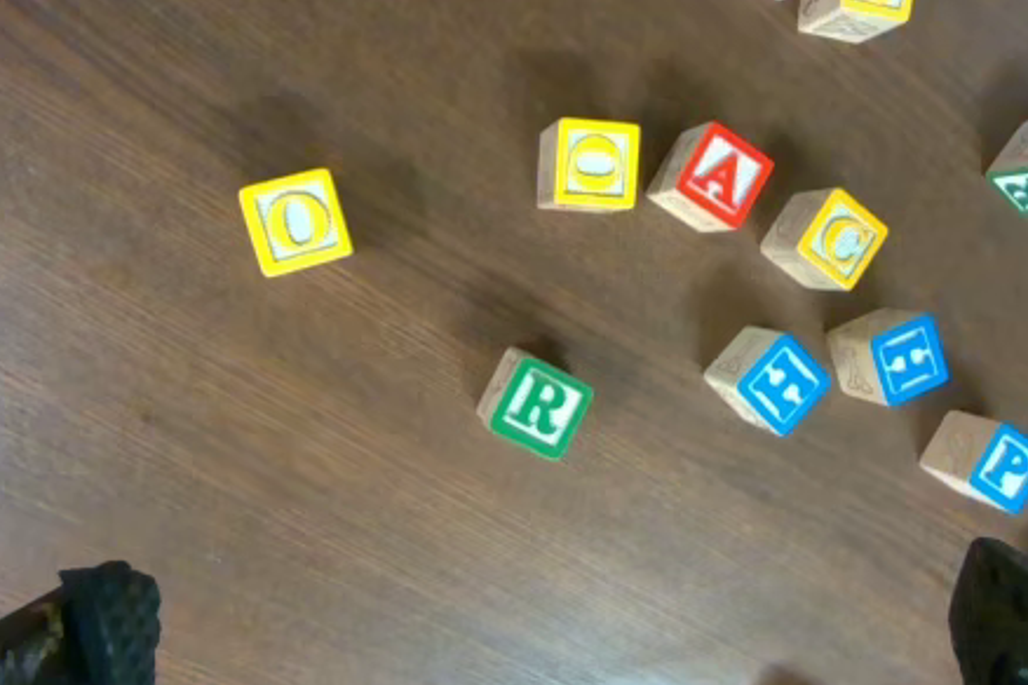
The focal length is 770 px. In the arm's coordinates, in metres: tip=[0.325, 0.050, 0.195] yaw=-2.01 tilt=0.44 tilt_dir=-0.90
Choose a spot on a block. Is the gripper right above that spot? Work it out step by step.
Block: at (292, 212)
Where the gripper would land: (421, 383)
Offset right in the picture ≈ -0.045 m
Offset up in the picture ≈ 0.063 m
Picture right, in the arm's axes = (cos(yaw), sin(yaw)) = (cos(-2.01), sin(-2.01)) = (-0.425, -0.905)
Picture up, in the arm's axes = (-sin(yaw), cos(yaw)) = (0.905, -0.425)
Move = offset right × picture right + offset up × picture up = -0.045 × (-0.425, -0.905) + 0.063 × (0.905, -0.425) = (0.076, 0.014) m
Goal = tip + move = (0.325, 0.050) + (0.076, 0.014) = (0.401, 0.064) m
Length of the move = √(0.076² + 0.014²) = 0.077 m
Lined up (within 0.02 m)? 0.077 ≥ 0.02, so no
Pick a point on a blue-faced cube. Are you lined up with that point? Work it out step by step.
Blue-faced cube: at (888, 343)
Where the gripper would land: (421, 383)
Offset right in the picture ≈ 0.182 m
Offset up in the picture ≈ 0.016 m
Picture right, in the arm's axes = (cos(yaw), sin(yaw)) = (cos(-2.01), sin(-2.01)) = (-0.425, -0.905)
Picture up, in the arm's axes = (-sin(yaw), cos(yaw)) = (0.905, -0.425)
Move = offset right × picture right + offset up × picture up = 0.182 × (-0.425, -0.905) + 0.016 × (0.905, -0.425) = (-0.063, -0.172) m
Goal = tip + move = (0.325, 0.050) + (-0.063, -0.172) = (0.262, -0.122) m
Length of the move = √((-0.063)² + (-0.172)²) = 0.183 m
Lined up (within 0.02 m)? 0.183 ≥ 0.02, so no
